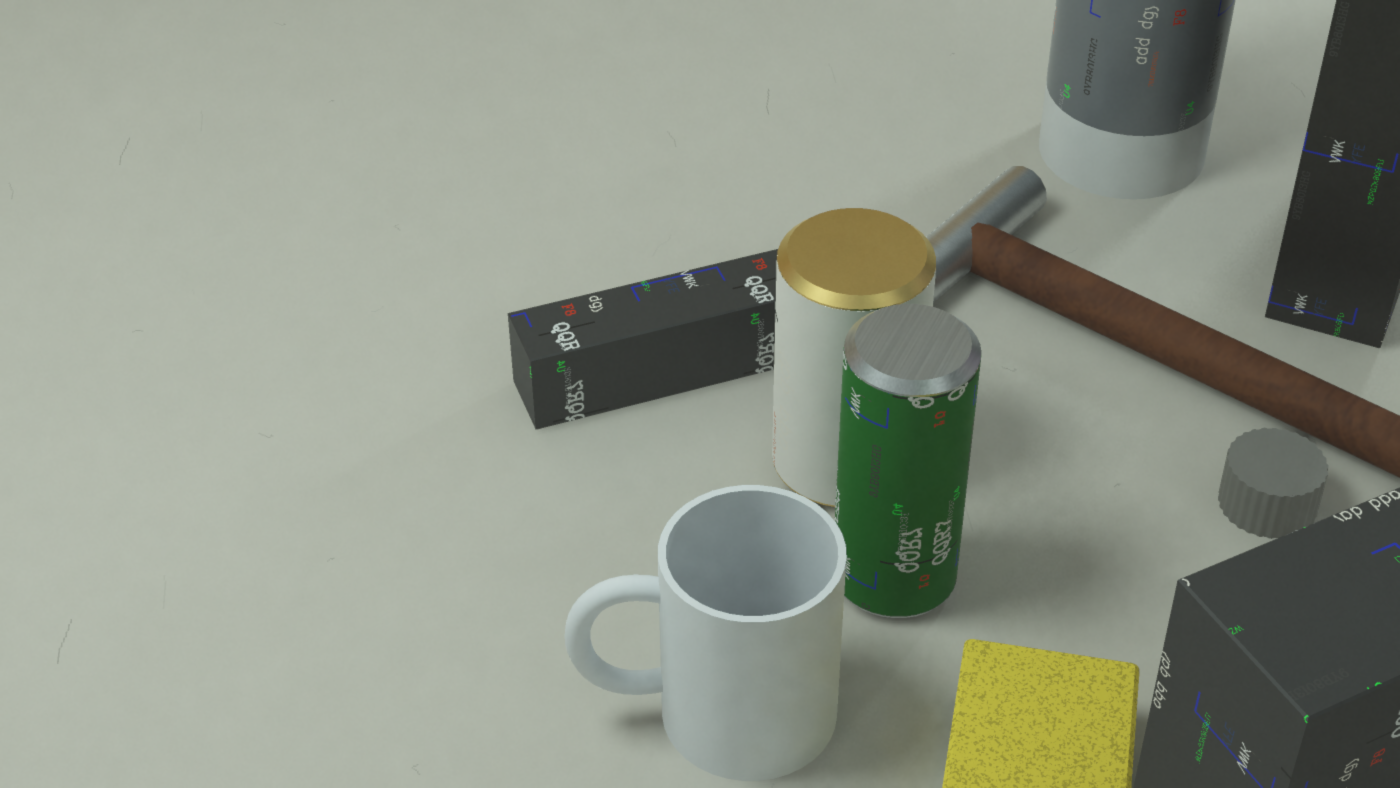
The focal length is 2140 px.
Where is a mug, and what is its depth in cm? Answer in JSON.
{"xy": [732, 664], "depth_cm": 79.1}
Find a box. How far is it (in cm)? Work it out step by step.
Location: (645, 340)
Opposite edges: (637, 282), (665, 396)
Span in pixels = sqrt((665 - 637)**2 + (396 - 282)**2) = 117 px
True span ~ 5.5 cm
Depth = focal length * true span / span in pixels = 2140 * 5.5 / 117 = 100.6 cm
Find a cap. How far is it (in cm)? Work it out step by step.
Location: (1272, 482)
Opposite edges: (1223, 471), (1321, 495)
Span in pixels = sqrt((1321 - 1223)**2 + (495 - 471)**2) = 101 px
True span ~ 4.2 cm
Depth = focal length * true span / span in pixels = 2140 * 4.2 / 101 = 89.0 cm
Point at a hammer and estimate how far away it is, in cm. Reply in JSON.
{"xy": [1149, 322], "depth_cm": 100.3}
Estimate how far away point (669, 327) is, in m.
0.973
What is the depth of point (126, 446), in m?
0.979
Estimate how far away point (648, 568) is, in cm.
92.1
